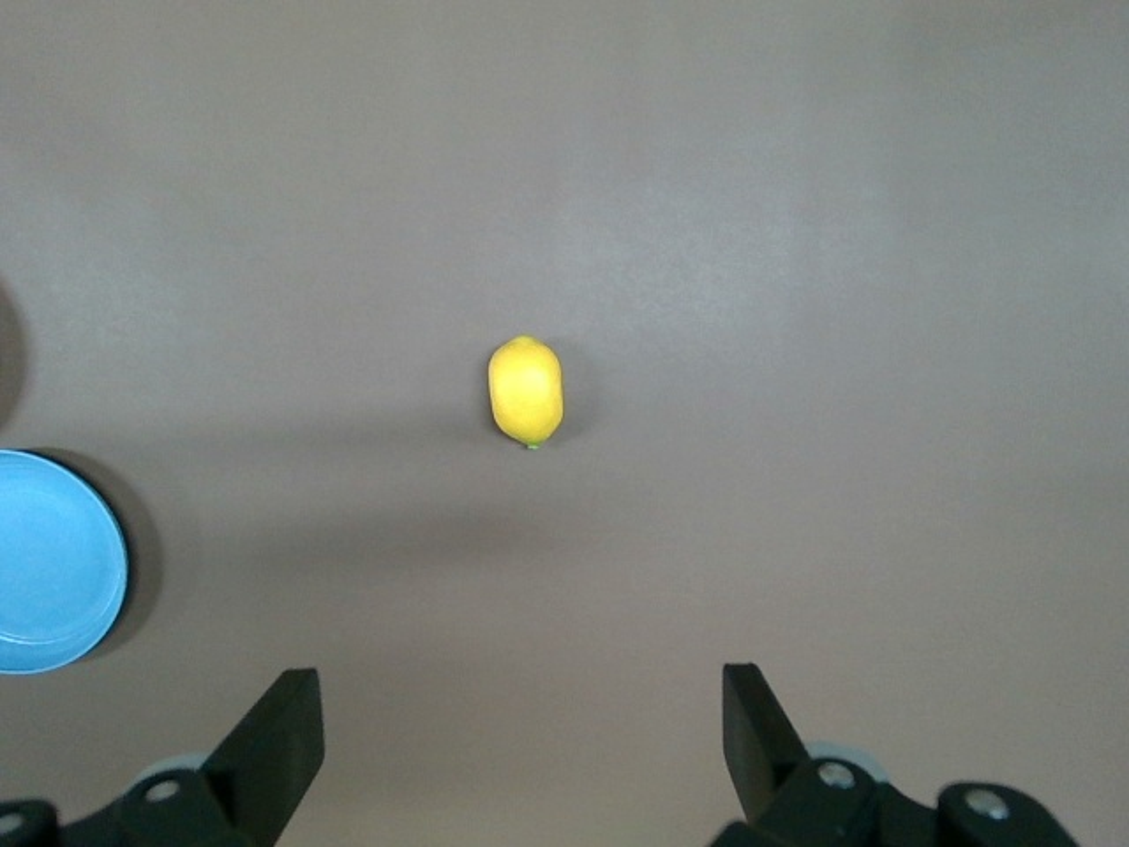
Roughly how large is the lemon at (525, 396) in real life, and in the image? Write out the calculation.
Physical size ≈ 8.7 cm
Edges: (525, 336), (525, 445)
Size in the image = 445 - 336 = 109 px
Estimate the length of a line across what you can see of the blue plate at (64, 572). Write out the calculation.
Physical size ≈ 17.6 cm
Edges: (63, 468), (63, 664)
Size in the image = 664 - 468 = 196 px
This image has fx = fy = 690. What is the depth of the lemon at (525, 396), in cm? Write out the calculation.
Distance = focal length × physical size / size in the image = 690 × 8.7 / 109 = 55.1 cm
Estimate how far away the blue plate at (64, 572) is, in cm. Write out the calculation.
Distance = focal length × physical size / size in the image = 690 × 17.6 / 196 = 62.0 cm
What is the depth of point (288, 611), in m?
0.610
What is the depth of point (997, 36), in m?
0.544
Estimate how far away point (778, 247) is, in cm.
56.7
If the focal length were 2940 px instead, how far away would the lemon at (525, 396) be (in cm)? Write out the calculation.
Distance = focal length × physical size / size in the image = 2940 × 8.7 / 109 = 234.7 cm
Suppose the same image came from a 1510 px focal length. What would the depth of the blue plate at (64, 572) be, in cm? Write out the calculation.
Distance = focal length × physical size / size in the image = 1510 × 17.6 / 196 = 135.6 cm
